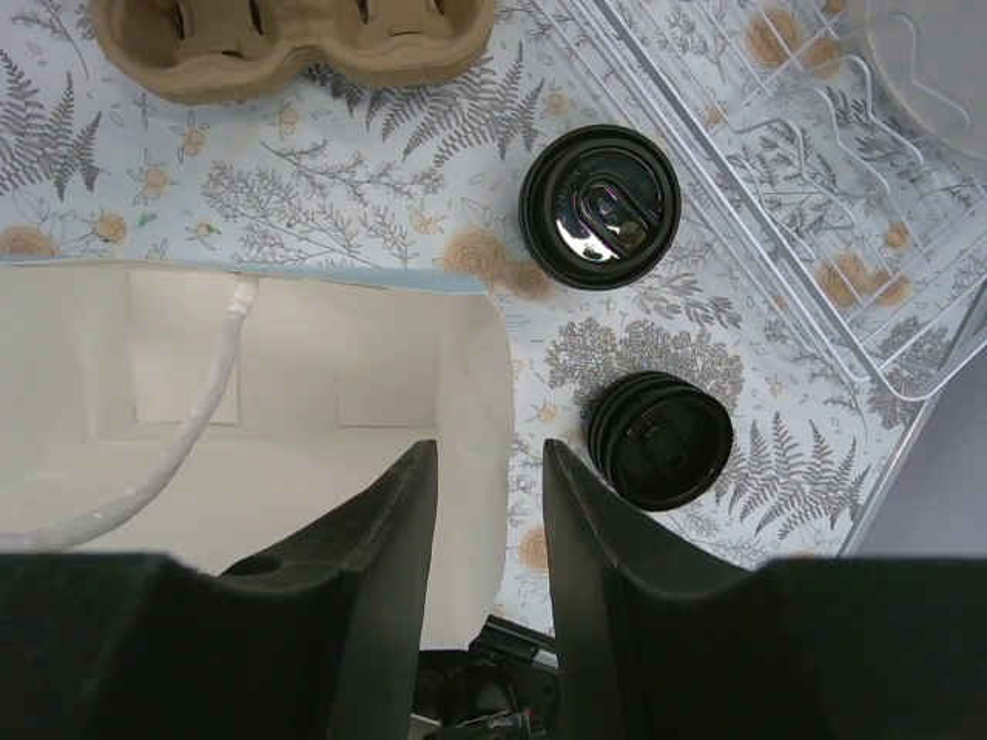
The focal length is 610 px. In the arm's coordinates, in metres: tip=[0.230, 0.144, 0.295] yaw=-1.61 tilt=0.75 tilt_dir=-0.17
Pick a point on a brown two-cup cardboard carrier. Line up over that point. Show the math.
Brown two-cup cardboard carrier: pixel (190, 50)
Where the gripper would land: (448, 353)
Offset right in the image ≈ -0.153 m
Offset up in the image ≈ 0.188 m
Image right, in the arm's axes = (cos(yaw), sin(yaw)) = (cos(-1.61), sin(-1.61)) = (-0.039, -0.999)
Image up, in the arm's axes = (-sin(yaw), cos(yaw)) = (0.999, -0.039)
Move = offset right × image right + offset up × image up = -0.153 × (-0.039, -0.999) + 0.188 × (0.999, -0.039) = (0.194, 0.146) m
Target = tip + move = (0.230, 0.144) + (0.194, 0.146) = (0.424, 0.290) m
Distance to move = √(0.194² + 0.146²) = 0.243 m
Lined up before the move (within 0.02 m)? 0.243 ≥ 0.02, so no
